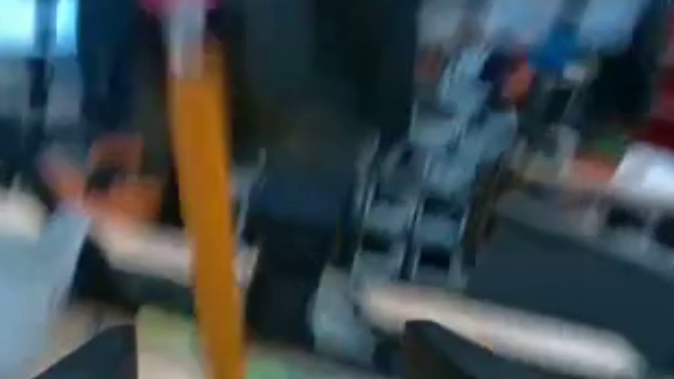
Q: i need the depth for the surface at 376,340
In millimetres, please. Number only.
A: 590
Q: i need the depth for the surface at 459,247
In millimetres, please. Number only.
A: 2303
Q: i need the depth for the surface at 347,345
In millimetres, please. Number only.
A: 579
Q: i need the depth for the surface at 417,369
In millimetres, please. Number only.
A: 100
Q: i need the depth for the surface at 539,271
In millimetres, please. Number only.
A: 2060
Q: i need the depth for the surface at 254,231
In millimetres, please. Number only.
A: 557
